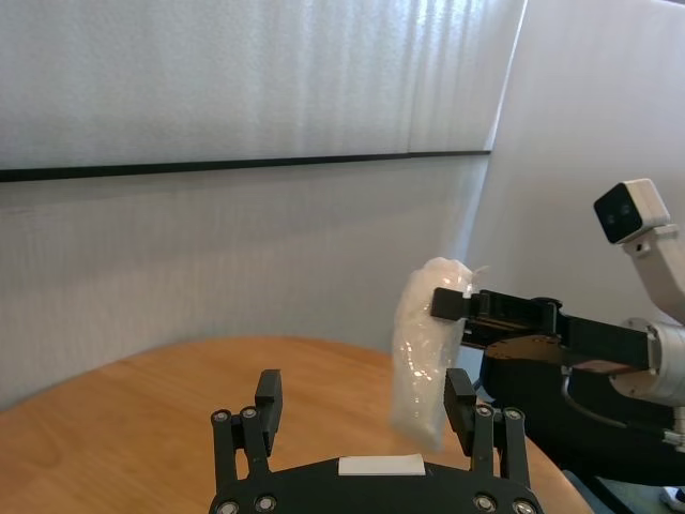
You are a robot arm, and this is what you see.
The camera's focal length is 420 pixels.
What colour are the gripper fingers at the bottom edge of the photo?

Black

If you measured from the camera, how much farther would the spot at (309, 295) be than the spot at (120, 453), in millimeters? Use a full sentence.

Compared with the spot at (120, 453), the spot at (309, 295) is farther from the lens by 398 millimetres.

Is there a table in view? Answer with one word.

Yes

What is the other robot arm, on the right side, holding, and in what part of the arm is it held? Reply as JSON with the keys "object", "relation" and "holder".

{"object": "plastic-wrapped item", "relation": "in", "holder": "gripper"}

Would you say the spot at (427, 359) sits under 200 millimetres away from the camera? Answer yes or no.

No

